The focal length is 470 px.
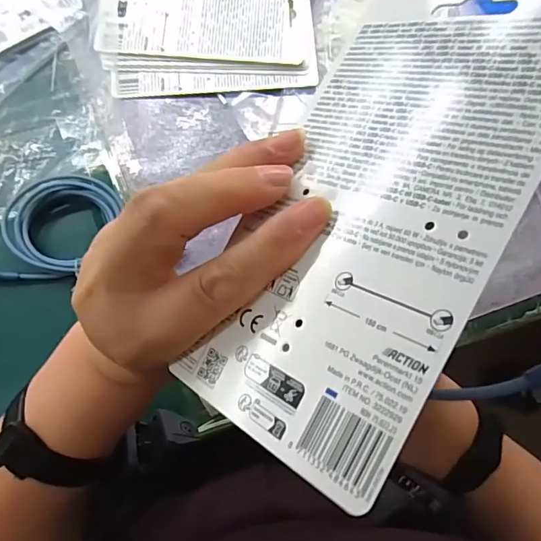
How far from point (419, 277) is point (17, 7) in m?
0.456

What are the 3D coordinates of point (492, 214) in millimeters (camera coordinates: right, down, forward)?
(64, -15, 131)

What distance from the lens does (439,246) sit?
137mm

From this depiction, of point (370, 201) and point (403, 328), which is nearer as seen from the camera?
point (403, 328)

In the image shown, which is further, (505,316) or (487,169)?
(505,316)

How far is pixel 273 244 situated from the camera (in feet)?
0.526

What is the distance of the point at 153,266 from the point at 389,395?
90 mm

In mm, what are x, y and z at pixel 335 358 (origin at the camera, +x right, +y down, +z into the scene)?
(21, 28, 141)

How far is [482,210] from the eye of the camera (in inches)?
5.26

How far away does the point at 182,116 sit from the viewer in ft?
1.399

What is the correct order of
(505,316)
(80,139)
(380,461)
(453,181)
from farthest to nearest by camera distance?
1. (80,139)
2. (505,316)
3. (453,181)
4. (380,461)

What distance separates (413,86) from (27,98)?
1.230 feet

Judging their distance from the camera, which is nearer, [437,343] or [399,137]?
[437,343]

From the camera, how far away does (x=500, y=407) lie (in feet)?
3.354

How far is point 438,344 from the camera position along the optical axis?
0.125 meters

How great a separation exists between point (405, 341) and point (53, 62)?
16.65 inches

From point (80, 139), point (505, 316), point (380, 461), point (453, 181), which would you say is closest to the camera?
point (380, 461)

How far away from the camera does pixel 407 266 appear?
14.0 centimetres

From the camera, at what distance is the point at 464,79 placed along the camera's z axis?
15.8 centimetres

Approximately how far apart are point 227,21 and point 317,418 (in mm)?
400

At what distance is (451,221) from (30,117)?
402mm

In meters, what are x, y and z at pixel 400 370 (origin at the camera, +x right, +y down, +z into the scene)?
(0.037, 0.029, 0.128)

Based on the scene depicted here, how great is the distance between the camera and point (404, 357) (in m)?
0.129
